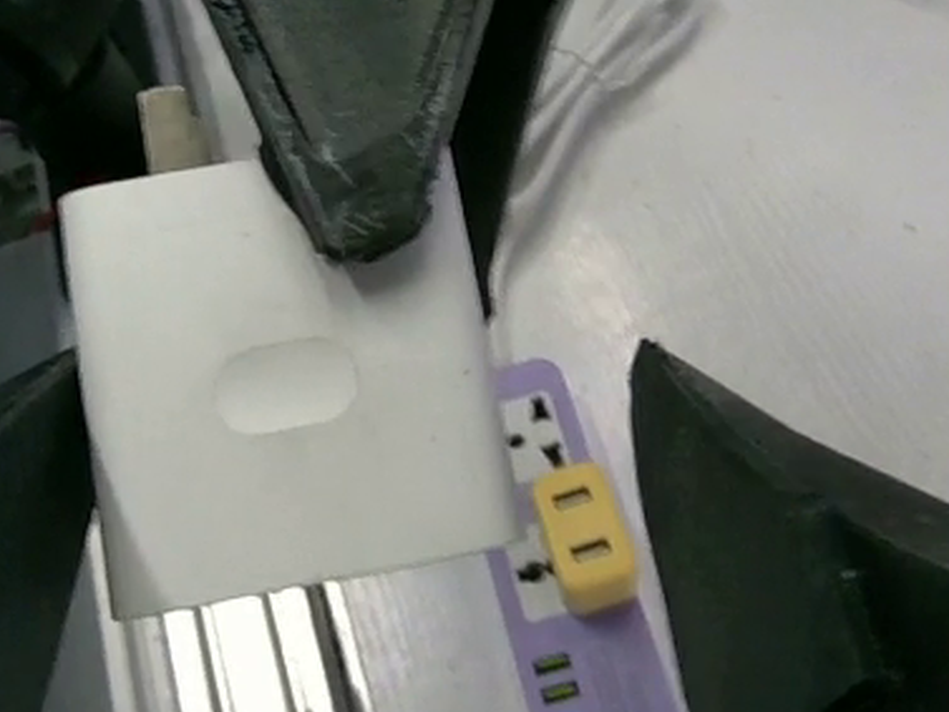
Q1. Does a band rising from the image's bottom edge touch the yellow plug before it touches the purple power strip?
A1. No.

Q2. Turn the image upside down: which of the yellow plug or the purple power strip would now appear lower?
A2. The yellow plug.

